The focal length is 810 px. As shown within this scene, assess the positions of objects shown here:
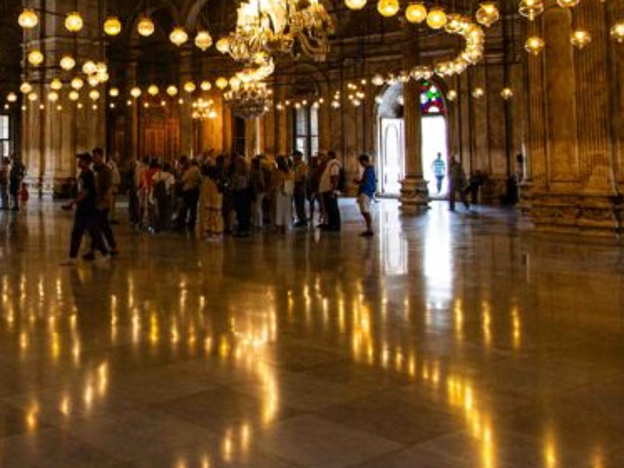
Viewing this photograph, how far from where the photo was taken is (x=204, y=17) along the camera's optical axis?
22527 millimetres

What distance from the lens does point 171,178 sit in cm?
1306

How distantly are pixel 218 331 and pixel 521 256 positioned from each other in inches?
220

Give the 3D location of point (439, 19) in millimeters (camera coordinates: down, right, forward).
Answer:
(-2816, 1592, 10982)

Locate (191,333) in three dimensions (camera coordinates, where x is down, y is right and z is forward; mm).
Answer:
(671, -838, 5659)

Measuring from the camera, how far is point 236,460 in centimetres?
344

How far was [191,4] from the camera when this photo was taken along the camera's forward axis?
20.8 m

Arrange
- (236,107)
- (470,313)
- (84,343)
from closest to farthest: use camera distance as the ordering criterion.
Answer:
(84,343)
(470,313)
(236,107)

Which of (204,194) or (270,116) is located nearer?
(204,194)

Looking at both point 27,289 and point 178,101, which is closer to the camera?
point 27,289

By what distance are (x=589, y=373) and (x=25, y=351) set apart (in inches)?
126

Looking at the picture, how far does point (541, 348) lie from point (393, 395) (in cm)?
156

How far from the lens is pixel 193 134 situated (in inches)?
931

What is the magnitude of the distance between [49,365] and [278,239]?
25.2 ft

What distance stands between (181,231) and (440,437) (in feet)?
31.5

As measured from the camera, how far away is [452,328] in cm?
622

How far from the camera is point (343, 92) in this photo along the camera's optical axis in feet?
73.6

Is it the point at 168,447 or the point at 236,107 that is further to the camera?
the point at 236,107

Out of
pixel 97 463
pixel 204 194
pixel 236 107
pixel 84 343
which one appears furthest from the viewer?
pixel 236 107

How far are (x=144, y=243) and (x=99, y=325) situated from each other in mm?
5631

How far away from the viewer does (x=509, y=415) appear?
4.29 meters

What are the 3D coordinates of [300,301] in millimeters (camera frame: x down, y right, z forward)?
(536, -144, 7055)

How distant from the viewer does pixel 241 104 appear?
17.9 m
